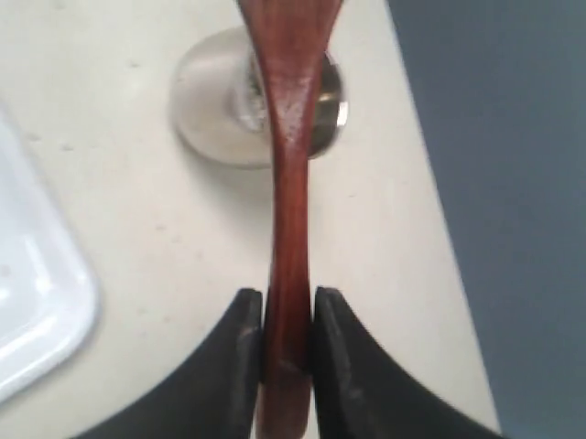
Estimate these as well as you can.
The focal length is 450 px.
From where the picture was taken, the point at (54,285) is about 20.9cm away.
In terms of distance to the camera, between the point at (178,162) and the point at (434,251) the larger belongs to the point at (434,251).
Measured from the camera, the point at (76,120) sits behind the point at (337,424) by 14.6cm.
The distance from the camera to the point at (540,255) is 41.6cm.
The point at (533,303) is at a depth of 44.4cm.
